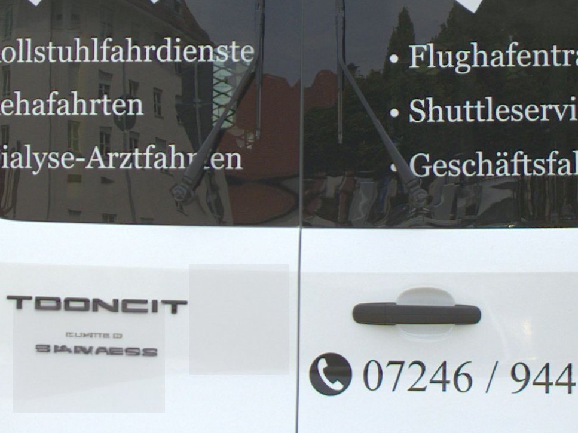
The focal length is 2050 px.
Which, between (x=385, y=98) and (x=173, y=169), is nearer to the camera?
(x=385, y=98)

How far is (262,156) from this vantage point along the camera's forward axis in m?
3.81

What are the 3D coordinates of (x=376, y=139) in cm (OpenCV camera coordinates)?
(16, -14, 372)

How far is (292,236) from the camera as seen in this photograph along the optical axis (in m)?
3.83

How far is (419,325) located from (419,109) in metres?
0.40

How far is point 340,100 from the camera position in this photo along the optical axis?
3.81 metres

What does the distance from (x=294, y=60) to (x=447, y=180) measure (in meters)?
0.36

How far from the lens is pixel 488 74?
12.5 feet

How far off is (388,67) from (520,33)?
250 millimetres

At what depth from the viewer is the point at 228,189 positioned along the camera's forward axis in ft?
12.6

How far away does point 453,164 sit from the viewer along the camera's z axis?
3805 millimetres

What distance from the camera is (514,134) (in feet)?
12.7

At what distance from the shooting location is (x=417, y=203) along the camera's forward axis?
147 inches

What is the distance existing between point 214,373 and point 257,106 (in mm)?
499

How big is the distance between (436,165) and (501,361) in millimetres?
381

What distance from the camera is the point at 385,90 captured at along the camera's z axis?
380 centimetres

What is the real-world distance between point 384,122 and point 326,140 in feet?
0.38

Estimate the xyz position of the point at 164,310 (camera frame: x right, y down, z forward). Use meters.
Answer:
(-0.23, 0.18, 3.86)

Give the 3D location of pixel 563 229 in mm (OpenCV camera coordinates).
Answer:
(518, 25, 3884)

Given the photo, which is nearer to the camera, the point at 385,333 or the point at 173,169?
the point at 385,333
